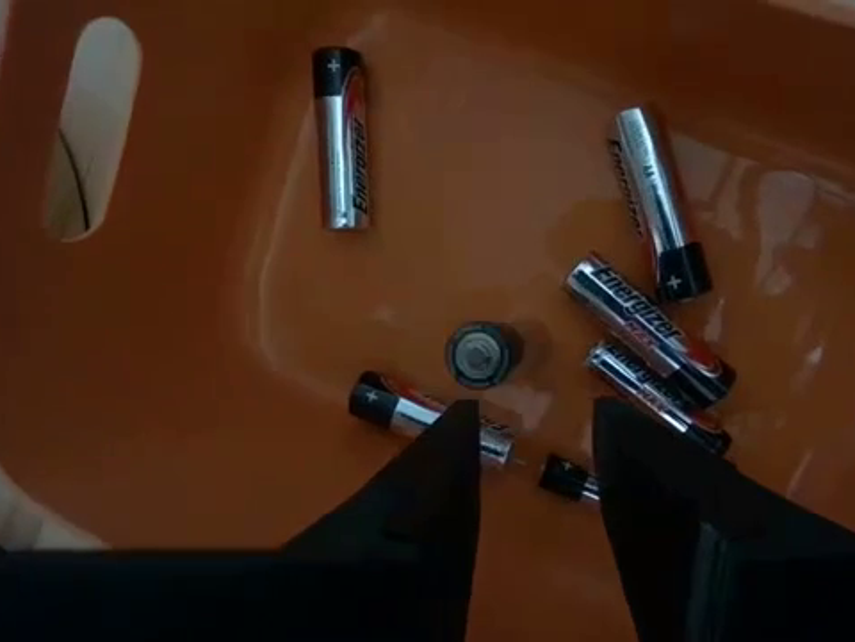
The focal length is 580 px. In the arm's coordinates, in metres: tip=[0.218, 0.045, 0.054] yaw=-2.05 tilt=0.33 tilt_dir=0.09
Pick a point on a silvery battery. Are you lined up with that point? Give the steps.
Silvery battery: at (679, 357)
Where the gripper would land: (548, 379)
Offset right in the picture ≈ 0.034 m
Offset up in the picture ≈ 0.009 m
Picture right, in the arm's axes = (cos(yaw), sin(yaw)) = (cos(-2.05), sin(-2.05)) = (-0.461, -0.887)
Picture up, in the arm's axes = (-sin(yaw), cos(yaw)) = (0.887, -0.461)
Move = offset right * picture right + offset up * picture up = 0.034 * (-0.461, -0.887) + 0.009 * (0.887, -0.461) = (-0.008, -0.034) m
Target = tip + move = (0.218, 0.045) + (-0.008, -0.034) = (0.210, 0.011) m
Length of the move = sqrt((-0.008)^2 + (-0.034)^2) = 0.035 m
Lined up (within 0.02 m)? 0.035 >= 0.02, so no
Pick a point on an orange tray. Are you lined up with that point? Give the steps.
Orange tray: at (170, 339)
Where the gripper would land: (548, 379)
Offset right in the picture ≈ -0.098 m
Offset up in the picture ≈ 0.012 m
Picture right, in the arm's axes = (cos(yaw), sin(yaw)) = (cos(-2.05), sin(-2.05)) = (-0.461, -0.887)
Picture up, in the arm's axes = (-sin(yaw), cos(yaw)) = (0.887, -0.461)
Move = offset right * picture right + offset up * picture up = -0.098 * (-0.461, -0.887) + 0.012 * (0.887, -0.461) = (0.056, 0.081) m
Target = tip + move = (0.218, 0.045) + (0.056, 0.081) = (0.274, 0.126) m
Length of the move = sqrt(0.056^2 + 0.081^2) = 0.098 m
Lined up (within 0.02 m)? 0.098 >= 0.02, so no
